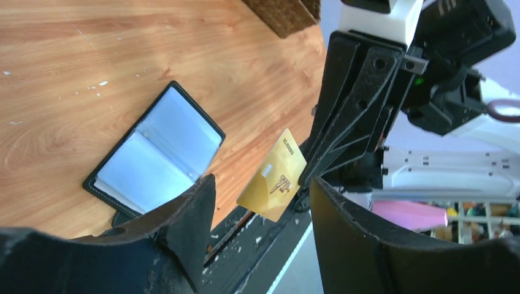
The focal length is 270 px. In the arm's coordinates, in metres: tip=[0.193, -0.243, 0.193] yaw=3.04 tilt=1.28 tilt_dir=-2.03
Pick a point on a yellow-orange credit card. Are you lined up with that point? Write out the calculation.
Yellow-orange credit card: at (268, 194)
Where the gripper would land, going straight down: (126, 191)
Gap right in the image ≈ 0.028 m
Gap up in the image ≈ -0.006 m
Image right, in the arm's axes = (cos(yaw), sin(yaw)) = (cos(3.04), sin(3.04)) = (-0.995, 0.101)
Image up, in the arm's axes = (-sin(yaw), cos(yaw)) = (-0.101, -0.995)
Move = gap right × image right + gap up × image up = 0.028 × (-0.995, 0.101) + (-0.006) × (-0.101, -0.995) = (-0.027, 0.009) m
New position = tip + move = (0.193, -0.243) + (-0.027, 0.009) = (0.166, -0.234) m
Distance to move = √((-0.027)² + 0.009²) = 0.028 m
Lined up (within 0.02 m)? 0.028 ≥ 0.02, so no
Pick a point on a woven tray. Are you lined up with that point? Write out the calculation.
Woven tray: at (289, 15)
Where the gripper would land, going straight down: (126, 191)
Gap right in the image ≈ 0.218 m
Gap up in the image ≈ 0.317 m
Image right, in the arm's axes = (cos(yaw), sin(yaw)) = (cos(3.04), sin(3.04)) = (-0.995, 0.101)
Image up, in the arm's axes = (-sin(yaw), cos(yaw)) = (-0.101, -0.995)
Move = gap right × image right + gap up × image up = 0.218 × (-0.995, 0.101) + 0.317 × (-0.101, -0.995) = (-0.249, -0.293) m
New position = tip + move = (0.193, -0.243) + (-0.249, -0.293) = (-0.056, -0.536) m
Distance to move = √((-0.249)² + (-0.293)²) = 0.385 m
Lined up (within 0.02 m)? 0.385 ≥ 0.02, so no
